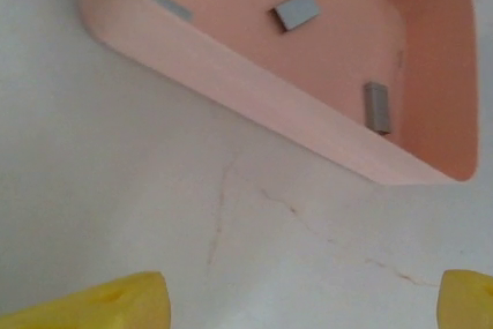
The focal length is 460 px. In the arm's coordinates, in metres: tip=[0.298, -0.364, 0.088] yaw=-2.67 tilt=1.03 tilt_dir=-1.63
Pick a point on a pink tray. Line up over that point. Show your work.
Pink tray: at (274, 96)
Going straight down, the gripper lands at: (162, 300)
Offset right in the image ≈ 0.018 m
Offset up in the image ≈ 0.064 m
Image right, in the arm's axes = (cos(yaw), sin(yaw)) = (cos(-2.67), sin(-2.67)) = (-0.891, -0.454)
Image up, in the arm's axes = (-sin(yaw), cos(yaw)) = (0.454, -0.891)
Move = offset right × image right + offset up × image up = 0.018 × (-0.891, -0.454) + 0.064 × (0.454, -0.891) = (0.013, -0.065) m
New position = tip + move = (0.298, -0.364) + (0.013, -0.065) = (0.311, -0.429) m
Length of the move = √(0.013² + (-0.065)²) = 0.066 m
Lined up already (within 0.02 m)? 0.066 ≥ 0.02, so no
